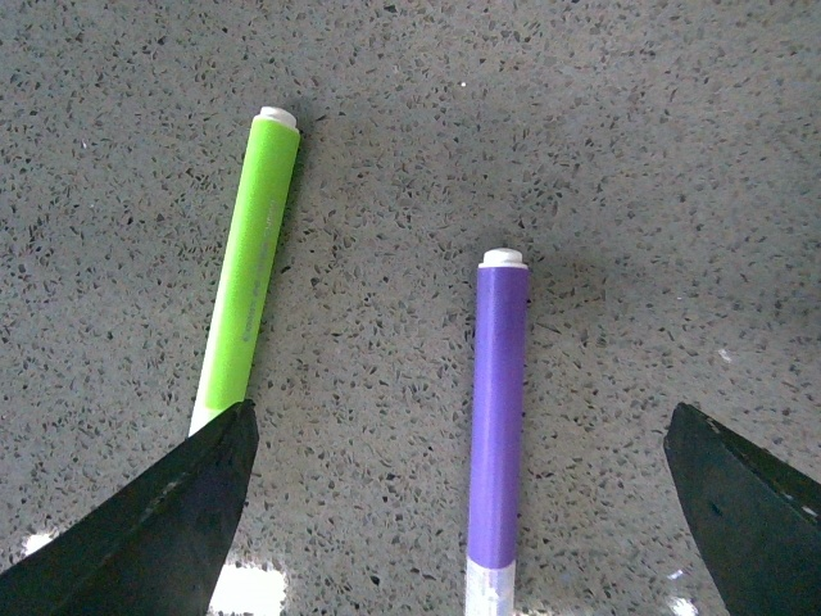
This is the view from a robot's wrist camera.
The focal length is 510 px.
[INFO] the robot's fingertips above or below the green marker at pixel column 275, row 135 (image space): Below
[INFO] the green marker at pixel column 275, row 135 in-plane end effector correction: Left: 5 centimeters, then up: 4 centimeters
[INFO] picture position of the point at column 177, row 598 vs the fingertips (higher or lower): Lower
